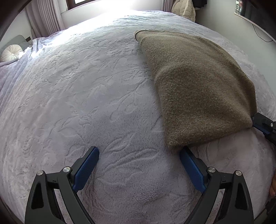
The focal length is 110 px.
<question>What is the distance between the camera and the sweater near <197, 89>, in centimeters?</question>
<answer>Maybe 10.5 cm.</answer>
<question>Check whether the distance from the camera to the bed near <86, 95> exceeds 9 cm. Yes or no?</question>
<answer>yes</answer>
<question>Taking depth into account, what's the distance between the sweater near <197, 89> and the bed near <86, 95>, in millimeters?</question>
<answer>I get 167 mm.</answer>
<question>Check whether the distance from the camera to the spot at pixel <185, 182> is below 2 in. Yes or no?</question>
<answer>no</answer>
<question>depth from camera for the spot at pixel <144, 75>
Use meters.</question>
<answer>Estimated at 0.171 m.</answer>
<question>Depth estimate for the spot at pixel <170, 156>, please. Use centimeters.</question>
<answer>The depth is 10.3 cm.</answer>
